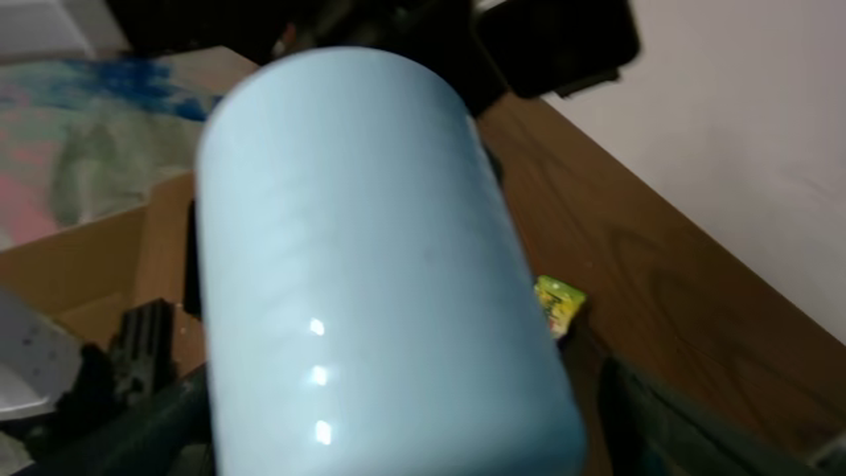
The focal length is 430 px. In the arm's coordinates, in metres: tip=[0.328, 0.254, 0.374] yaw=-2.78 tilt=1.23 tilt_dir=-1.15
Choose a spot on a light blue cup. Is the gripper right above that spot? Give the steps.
Light blue cup: pixel (389, 370)
Going straight down, the gripper lands at: (417, 393)
Gap right in the picture ≈ 0.001 m
Gap up in the picture ≈ -0.013 m (measured in the arm's xy plane; from this camera angle, the point appears above the landing spot)
Picture right, in the arm's axes = (cos(yaw), sin(yaw)) = (cos(-2.78), sin(-2.78)) = (-0.935, -0.354)
Picture up, in the arm's axes = (-sin(yaw), cos(yaw)) = (0.354, -0.935)
Move = gap right * picture right + gap up * picture up = 0.001 * (-0.935, -0.354) + (-0.013) * (0.354, -0.935) = (-0.006, 0.012) m
Target = tip + move = (0.328, 0.254) + (-0.006, 0.012) = (0.322, 0.266) m
Length of the move = sqrt((-0.006)^2 + 0.012^2) = 0.013 m
Lined up (within 0.02 m)? 0.013 < 0.02, so yes
